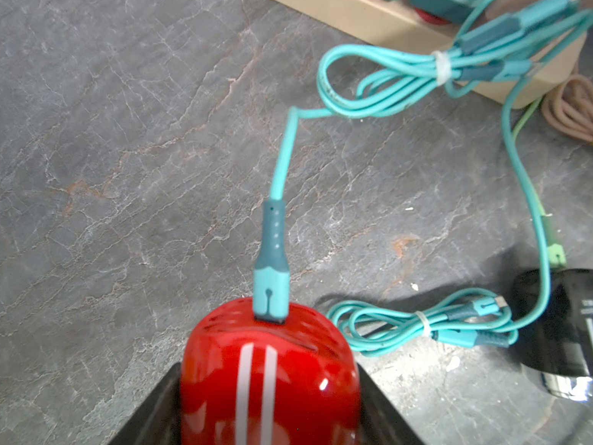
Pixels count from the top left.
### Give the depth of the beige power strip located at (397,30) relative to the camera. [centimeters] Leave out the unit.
19

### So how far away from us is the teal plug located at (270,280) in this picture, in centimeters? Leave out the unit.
7

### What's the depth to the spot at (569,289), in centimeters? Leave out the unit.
17

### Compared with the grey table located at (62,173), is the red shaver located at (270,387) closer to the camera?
yes

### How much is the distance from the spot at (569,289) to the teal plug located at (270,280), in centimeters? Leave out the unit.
20

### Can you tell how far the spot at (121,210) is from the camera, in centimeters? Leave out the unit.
19

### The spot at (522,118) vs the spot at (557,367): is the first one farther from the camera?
yes

